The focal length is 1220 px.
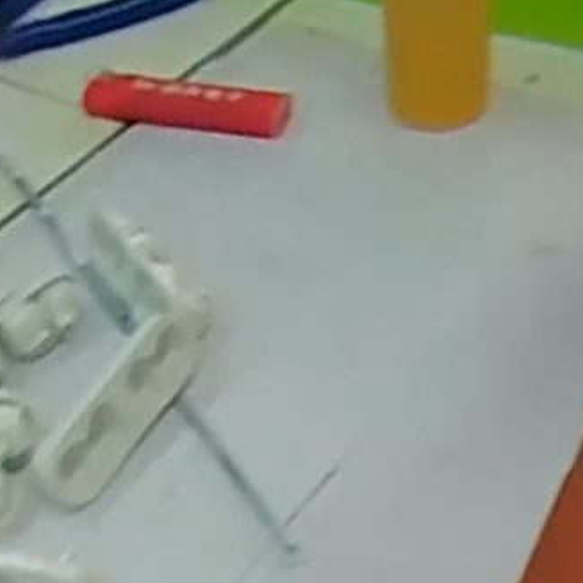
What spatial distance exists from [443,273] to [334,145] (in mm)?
74

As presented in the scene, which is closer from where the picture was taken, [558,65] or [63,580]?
[63,580]

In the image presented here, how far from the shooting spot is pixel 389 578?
0.966 ft

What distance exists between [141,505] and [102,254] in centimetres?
10.2

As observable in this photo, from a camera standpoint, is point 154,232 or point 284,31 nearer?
point 154,232

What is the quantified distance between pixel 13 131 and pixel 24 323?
0.13 metres

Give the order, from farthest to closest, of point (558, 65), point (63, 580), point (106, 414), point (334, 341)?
point (558, 65)
point (334, 341)
point (106, 414)
point (63, 580)

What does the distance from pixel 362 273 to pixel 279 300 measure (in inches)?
1.19

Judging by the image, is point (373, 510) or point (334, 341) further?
point (334, 341)

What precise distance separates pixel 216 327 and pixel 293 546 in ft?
0.28

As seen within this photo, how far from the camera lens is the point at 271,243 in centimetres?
39.9

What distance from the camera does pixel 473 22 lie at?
0.42 metres

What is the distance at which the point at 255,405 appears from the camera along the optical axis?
13.64 inches

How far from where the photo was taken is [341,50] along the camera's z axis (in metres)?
0.49

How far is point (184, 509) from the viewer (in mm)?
313

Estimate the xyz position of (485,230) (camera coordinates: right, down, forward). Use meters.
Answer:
(0.063, -0.020, 0.400)

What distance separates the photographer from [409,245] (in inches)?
15.71

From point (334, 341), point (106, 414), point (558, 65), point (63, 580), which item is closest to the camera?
point (63, 580)

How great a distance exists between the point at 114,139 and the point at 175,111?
2.6 cm

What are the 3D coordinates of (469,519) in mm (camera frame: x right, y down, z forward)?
(46, 59, 309)

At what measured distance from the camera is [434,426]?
1.107 feet

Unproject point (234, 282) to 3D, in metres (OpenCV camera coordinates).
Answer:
(-0.018, -0.003, 0.383)

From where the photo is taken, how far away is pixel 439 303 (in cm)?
38.0
